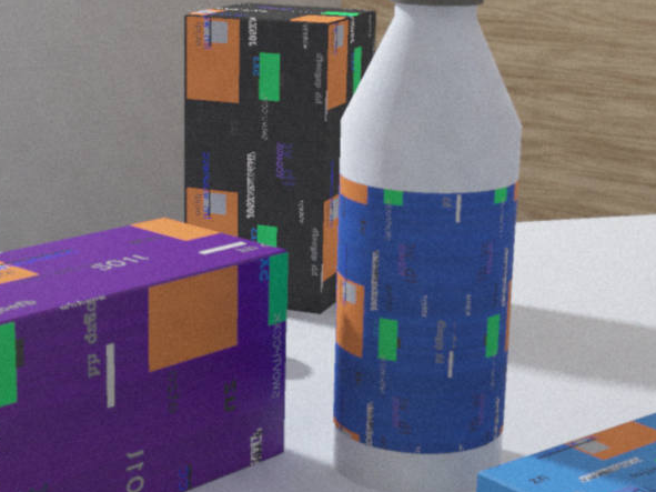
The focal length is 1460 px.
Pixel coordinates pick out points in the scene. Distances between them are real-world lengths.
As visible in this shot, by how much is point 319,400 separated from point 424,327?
109 millimetres

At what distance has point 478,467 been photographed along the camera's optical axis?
48.5 centimetres

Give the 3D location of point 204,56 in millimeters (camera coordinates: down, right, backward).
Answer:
(-86, -56, -659)

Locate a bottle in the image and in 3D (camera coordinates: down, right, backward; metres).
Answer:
(425, 252), at (0.002, 0.031, -0.459)

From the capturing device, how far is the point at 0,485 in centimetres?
41.8

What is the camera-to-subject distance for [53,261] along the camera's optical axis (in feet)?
1.542

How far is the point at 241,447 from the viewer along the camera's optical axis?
49.3cm

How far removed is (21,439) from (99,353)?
1.37 inches

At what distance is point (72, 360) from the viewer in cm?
43.0

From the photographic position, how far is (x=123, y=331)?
0.443m

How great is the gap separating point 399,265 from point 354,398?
0.050 meters

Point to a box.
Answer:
(84,367)

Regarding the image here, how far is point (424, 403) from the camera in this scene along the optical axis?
1.547 ft

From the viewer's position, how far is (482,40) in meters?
0.465

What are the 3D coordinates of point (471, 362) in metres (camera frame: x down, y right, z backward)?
(0.038, 0.046, -0.472)

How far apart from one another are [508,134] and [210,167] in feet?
0.778
